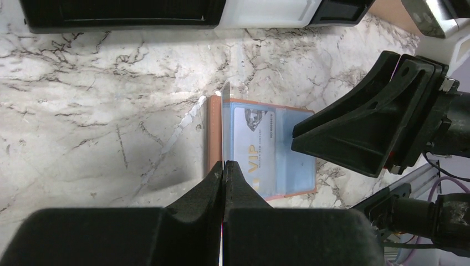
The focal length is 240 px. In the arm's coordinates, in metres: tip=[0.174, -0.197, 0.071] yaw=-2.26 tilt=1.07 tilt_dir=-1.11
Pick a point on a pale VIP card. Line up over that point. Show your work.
Pale VIP card: pixel (253, 120)
Where the gripper would land: (181, 161)
Error right in the picture ≈ 0.071 m
Error up in the picture ≈ 0.038 m
Picture right, in the arm's axes = (cos(yaw), sin(yaw)) = (cos(-2.26), sin(-2.26)) = (-0.636, -0.772)
Picture up, in the arm's axes = (-sin(yaw), cos(yaw)) = (0.772, -0.636)
Move = error right × picture right + error up × picture up = 0.071 × (-0.636, -0.772) + 0.038 × (0.772, -0.636) = (-0.016, -0.079) m
Goal = tip + move = (0.174, -0.197) + (-0.016, -0.079) = (0.158, -0.276) m
Distance to move = √((-0.016)² + (-0.079)²) = 0.081 m
Already lined up (within 0.02 m)? 0.081 ≥ 0.02, so no
